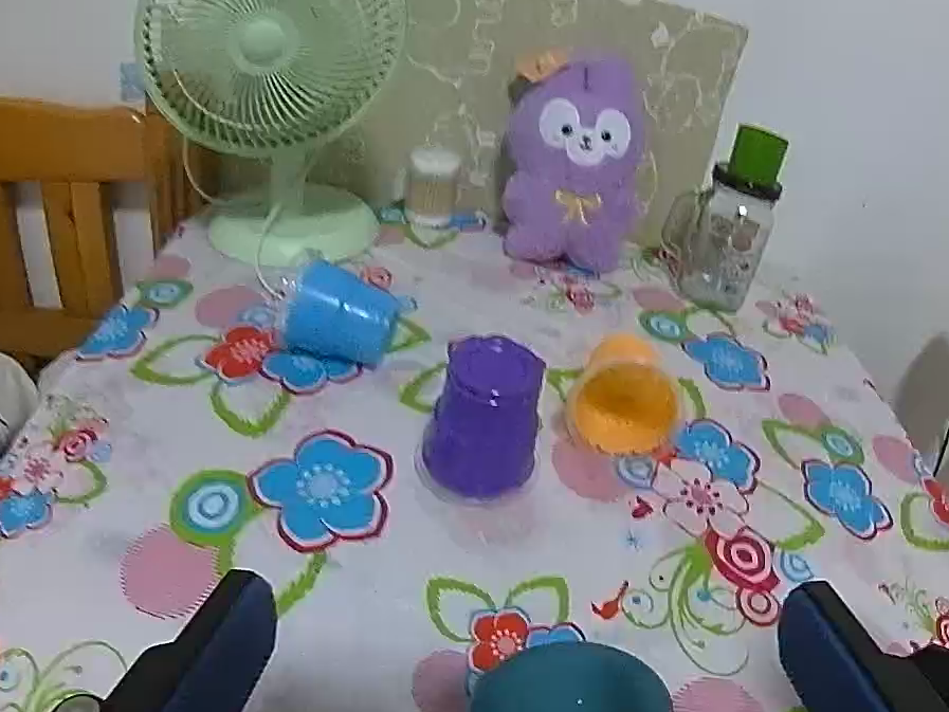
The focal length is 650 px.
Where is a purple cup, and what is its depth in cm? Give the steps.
Location: (481, 418)
Edges: (472, 499), (493, 335)
Apparent size = √((493 - 472)² + (499 - 335)²) = 165 px
Real size ≈ 9.6 cm
Depth = focal length · real size / apparent size = 650 · 9.6 / 165 = 37.8 cm
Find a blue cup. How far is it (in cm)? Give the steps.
Location: (335, 314)
Edges: (290, 298), (391, 338)
Apparent size = √((391 - 290)² + (338 - 298)²) = 109 px
Real size ≈ 7.7 cm
Depth = focal length · real size / apparent size = 650 · 7.7 / 109 = 45.9 cm
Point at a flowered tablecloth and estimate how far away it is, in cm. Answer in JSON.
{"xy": [359, 609], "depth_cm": 31.0}
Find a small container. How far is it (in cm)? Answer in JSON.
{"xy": [433, 185], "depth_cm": 65.6}
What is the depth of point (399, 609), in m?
0.315
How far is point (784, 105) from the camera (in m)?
0.660
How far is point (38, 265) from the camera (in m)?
0.691
